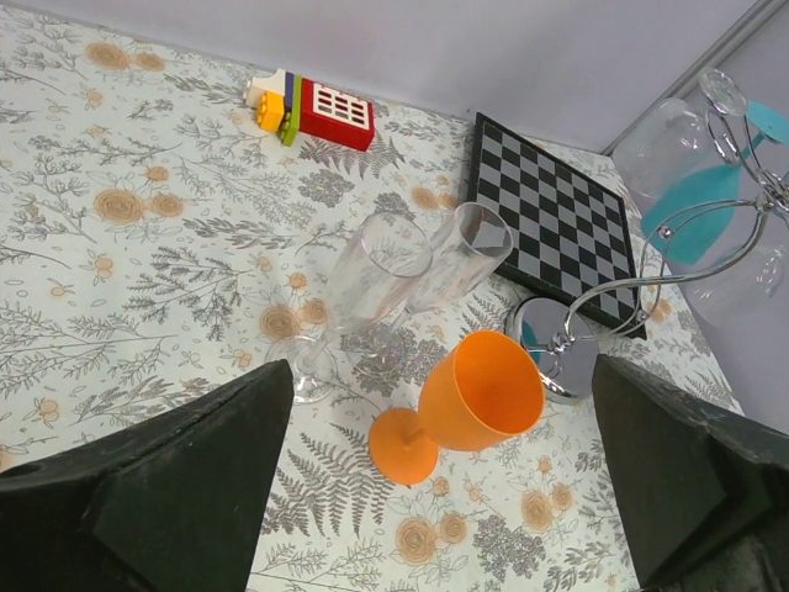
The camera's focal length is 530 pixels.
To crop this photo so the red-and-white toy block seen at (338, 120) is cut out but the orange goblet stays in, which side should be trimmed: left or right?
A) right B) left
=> B
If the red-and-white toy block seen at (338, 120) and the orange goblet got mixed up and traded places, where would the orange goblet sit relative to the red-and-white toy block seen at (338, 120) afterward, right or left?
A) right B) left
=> B
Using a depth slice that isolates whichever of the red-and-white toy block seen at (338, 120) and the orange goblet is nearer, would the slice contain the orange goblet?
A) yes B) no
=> A
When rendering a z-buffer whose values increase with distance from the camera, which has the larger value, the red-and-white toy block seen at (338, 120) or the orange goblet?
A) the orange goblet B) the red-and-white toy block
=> B
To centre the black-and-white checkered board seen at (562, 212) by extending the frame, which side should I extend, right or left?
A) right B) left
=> A
